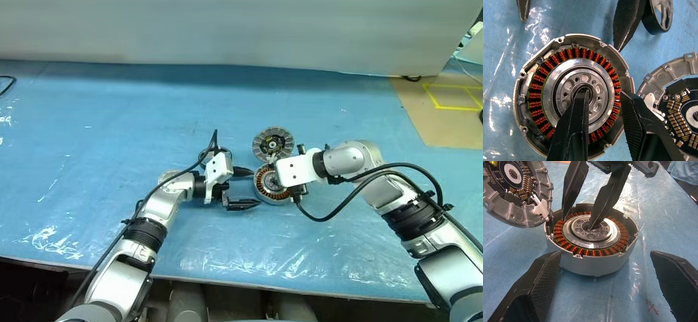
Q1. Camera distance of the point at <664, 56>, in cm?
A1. About 20.9 cm from the camera.

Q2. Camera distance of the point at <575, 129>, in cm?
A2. About 6.1 cm from the camera.

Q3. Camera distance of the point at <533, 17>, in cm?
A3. About 11.7 cm from the camera.

